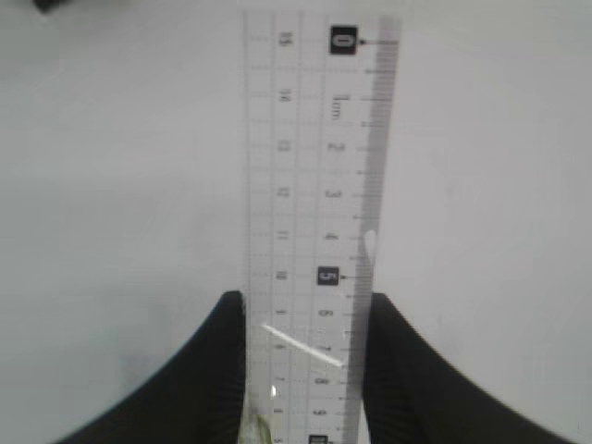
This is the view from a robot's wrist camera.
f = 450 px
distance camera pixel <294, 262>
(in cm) Roughly 11.2 cm.
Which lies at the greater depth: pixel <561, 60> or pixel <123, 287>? Pixel <561, 60>.
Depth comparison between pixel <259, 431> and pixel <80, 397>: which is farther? Pixel <80, 397>.
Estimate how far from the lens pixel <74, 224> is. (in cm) Roughly 18.9 cm.
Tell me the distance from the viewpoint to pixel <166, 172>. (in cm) Roughly 20.3 cm.
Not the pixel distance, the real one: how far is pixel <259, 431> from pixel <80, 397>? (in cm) Roughly 9.5 cm.
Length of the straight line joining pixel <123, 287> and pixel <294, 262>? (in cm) Roughly 11.0 cm.
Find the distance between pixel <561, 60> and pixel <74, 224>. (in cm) Roughly 28.8 cm.
